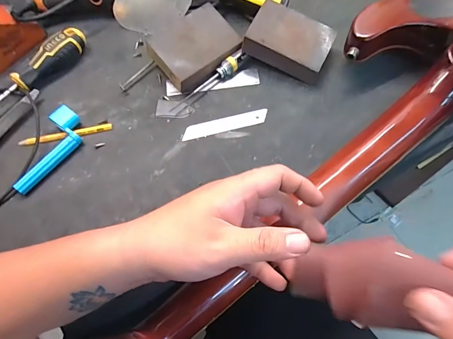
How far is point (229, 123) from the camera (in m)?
0.383
